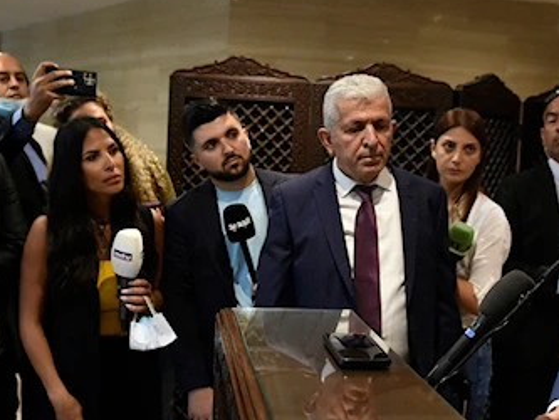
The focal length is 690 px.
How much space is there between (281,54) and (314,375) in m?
4.78

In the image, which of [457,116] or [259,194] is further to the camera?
[457,116]

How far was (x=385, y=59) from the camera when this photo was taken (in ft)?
18.6

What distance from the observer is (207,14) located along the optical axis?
5.58 meters

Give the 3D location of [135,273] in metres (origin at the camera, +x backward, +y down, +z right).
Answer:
(-2.13, 0.19, -0.45)

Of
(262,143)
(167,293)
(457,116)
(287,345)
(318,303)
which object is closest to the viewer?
(287,345)

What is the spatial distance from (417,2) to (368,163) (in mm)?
4107

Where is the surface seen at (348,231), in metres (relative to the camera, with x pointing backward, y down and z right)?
(-1.97, 0.06, 0.19)

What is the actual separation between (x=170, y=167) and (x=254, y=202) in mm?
1219

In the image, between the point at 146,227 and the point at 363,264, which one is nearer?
the point at 363,264

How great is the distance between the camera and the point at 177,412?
10.6 ft

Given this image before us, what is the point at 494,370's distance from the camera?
3.13 metres

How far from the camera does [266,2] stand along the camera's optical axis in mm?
5420

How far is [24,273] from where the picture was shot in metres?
2.21

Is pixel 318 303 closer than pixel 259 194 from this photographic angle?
Yes

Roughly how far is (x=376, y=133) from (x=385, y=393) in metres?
1.18

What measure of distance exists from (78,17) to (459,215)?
17.9ft

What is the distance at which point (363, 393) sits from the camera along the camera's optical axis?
0.88 meters

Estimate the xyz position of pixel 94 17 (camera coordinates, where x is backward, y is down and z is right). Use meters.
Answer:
(-6.80, -1.89, -1.81)

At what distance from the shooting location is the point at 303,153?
12.3ft

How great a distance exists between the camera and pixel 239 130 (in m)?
2.42

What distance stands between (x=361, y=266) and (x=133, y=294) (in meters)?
0.73

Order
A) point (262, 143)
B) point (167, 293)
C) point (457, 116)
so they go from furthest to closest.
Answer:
point (262, 143) → point (457, 116) → point (167, 293)
